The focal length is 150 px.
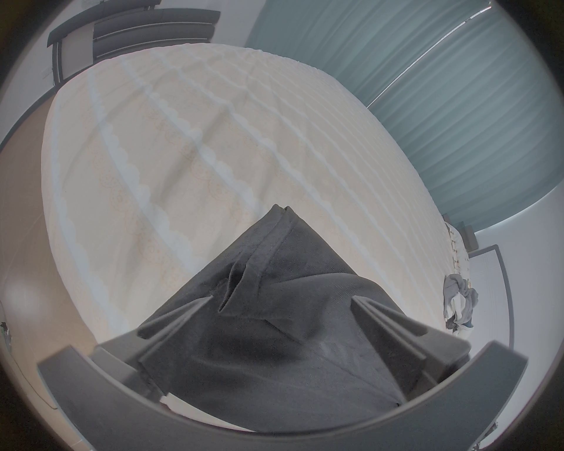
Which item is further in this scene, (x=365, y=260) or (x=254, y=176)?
(x=365, y=260)

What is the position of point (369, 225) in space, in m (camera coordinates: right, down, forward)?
(0.146, 0.000, 0.233)

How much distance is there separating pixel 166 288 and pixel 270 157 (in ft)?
0.573

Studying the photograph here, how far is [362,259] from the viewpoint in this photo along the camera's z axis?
19.7 cm

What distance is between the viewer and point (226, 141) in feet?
0.521

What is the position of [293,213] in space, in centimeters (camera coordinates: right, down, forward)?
(1.2, -1.4, 15.9)

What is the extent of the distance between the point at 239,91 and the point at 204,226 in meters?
0.255

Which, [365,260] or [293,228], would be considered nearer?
[293,228]

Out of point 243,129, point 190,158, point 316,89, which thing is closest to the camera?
point 190,158

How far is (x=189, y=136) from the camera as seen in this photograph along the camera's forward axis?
13.6 centimetres

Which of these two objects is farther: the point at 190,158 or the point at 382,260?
the point at 382,260

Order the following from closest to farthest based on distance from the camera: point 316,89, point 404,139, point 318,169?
point 318,169 → point 316,89 → point 404,139

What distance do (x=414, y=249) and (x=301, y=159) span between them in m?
0.360

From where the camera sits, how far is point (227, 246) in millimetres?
123

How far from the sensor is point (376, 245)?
22.6 centimetres

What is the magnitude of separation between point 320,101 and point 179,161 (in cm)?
44.5

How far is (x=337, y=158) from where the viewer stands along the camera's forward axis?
25.9 cm

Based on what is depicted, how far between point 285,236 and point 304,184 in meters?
0.087

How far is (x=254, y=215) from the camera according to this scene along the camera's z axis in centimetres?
14.5

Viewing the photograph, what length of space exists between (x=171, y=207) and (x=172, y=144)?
0.072 metres

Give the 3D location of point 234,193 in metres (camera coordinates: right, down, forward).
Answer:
(-0.046, -0.032, 0.143)

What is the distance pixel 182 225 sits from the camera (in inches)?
4.38

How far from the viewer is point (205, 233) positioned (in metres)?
0.118
